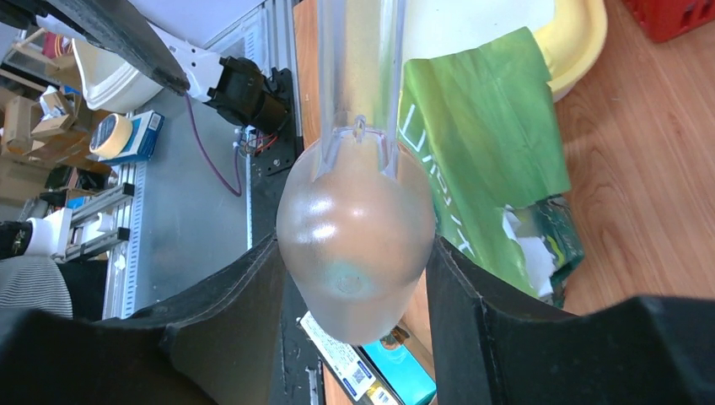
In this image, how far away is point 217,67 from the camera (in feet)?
1.65

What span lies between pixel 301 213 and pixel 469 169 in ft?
0.53

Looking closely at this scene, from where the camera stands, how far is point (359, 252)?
109mm

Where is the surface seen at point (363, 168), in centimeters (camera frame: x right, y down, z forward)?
(0.3, -1.0, 11.0)

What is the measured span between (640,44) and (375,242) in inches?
17.17

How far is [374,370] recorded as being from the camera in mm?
401

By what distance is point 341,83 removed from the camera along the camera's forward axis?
100mm

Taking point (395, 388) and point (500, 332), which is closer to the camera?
point (500, 332)

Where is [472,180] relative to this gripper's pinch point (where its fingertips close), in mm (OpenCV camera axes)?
(79, -30, 89)

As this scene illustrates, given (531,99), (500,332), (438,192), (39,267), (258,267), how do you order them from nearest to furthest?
(500,332) < (258,267) < (531,99) < (438,192) < (39,267)

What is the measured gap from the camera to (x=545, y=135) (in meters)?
0.25

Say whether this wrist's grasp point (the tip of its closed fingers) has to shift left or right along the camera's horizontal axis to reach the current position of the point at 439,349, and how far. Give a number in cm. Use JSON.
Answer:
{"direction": "right", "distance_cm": 2.7}

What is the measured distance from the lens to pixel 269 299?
0.375 ft

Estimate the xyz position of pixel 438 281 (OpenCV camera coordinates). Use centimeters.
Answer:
(2.6, 2.5, 11.2)

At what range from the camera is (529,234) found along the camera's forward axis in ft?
0.74

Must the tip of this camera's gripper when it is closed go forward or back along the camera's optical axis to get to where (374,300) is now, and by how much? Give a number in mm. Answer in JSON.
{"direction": "back", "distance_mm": 31}

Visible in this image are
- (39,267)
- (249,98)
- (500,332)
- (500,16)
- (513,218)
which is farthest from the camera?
(39,267)

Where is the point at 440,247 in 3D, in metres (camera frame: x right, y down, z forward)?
(0.030, 0.016, 0.123)

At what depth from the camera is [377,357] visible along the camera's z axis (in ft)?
1.30

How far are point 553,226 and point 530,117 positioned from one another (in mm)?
78

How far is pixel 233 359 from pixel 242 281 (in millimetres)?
20

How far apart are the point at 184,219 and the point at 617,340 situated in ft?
2.55

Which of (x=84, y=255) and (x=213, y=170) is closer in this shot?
(x=213, y=170)

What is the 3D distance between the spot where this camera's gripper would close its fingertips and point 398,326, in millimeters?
302

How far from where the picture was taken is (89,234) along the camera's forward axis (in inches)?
34.64

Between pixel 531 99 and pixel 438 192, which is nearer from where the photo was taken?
pixel 531 99

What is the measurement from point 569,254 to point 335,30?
247 mm
